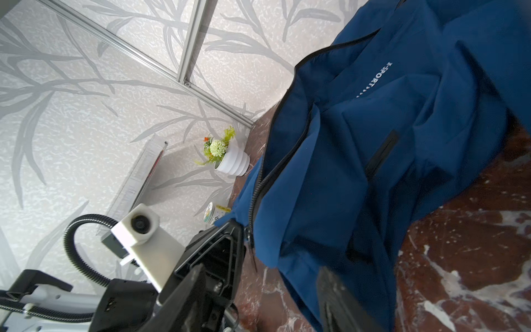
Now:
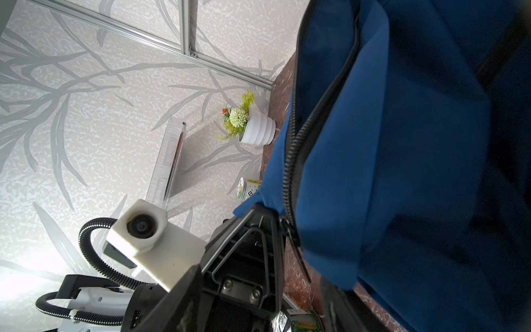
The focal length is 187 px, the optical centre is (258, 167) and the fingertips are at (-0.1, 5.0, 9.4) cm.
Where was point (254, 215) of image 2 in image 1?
[228, 226]
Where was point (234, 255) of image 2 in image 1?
[208, 254]
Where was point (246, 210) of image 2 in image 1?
[224, 222]
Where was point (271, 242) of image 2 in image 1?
[236, 246]
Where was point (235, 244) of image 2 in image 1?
[211, 245]
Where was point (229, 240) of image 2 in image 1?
[208, 242]
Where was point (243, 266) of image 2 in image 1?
[212, 264]
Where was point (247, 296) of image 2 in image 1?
[212, 286]
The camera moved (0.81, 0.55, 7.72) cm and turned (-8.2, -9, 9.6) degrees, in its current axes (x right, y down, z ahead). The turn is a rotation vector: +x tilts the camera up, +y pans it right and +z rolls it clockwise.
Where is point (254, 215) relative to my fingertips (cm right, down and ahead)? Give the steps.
In image 1: (228, 226)
Lens distortion: small, but non-square pixels can throw off triangulation
Estimated depth ≈ 11.0 cm
Right of the camera = (x − centre x) × depth ÷ focal length = (254 − 258) × 11.0 ÷ 187 = -0.2 cm
Down from the camera = (y − centre y) × depth ÷ focal length = (215 − 167) × 11.0 ÷ 187 = 2.8 cm
From the fingertips = (right, down, depth) − fingertips = (-0.2, 2.8, 11.0) − (-0.1, 5.0, 9.4) = (-0.1, -2.2, 1.6) cm
Would closing now pinch that exact spot? no
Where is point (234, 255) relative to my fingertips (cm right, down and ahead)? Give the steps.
In image 1: (208, 254)
Lens distortion: small, but non-square pixels can throw off triangulation
Estimated depth ≈ 13.8 cm
Right of the camera ≈ -1.8 cm
Down from the camera ≈ 6.1 cm
From the fingertips = (right, down, depth) − fingertips = (-1.8, 6.1, 13.8) − (-0.1, 5.0, 9.4) = (-1.7, 1.1, 4.4) cm
Would closing now pinch that exact spot? no
